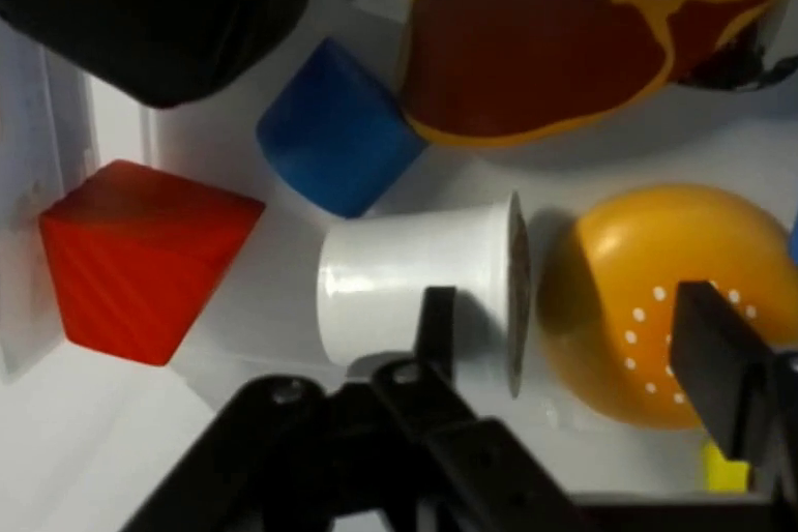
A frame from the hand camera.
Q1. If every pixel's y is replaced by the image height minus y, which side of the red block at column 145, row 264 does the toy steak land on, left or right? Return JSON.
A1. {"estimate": "right"}

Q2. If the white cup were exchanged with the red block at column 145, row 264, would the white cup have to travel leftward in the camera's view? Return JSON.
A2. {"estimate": "yes"}

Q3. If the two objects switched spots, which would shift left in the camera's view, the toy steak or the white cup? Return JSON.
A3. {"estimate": "the toy steak"}

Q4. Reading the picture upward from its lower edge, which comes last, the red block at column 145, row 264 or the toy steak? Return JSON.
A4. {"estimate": "the toy steak"}

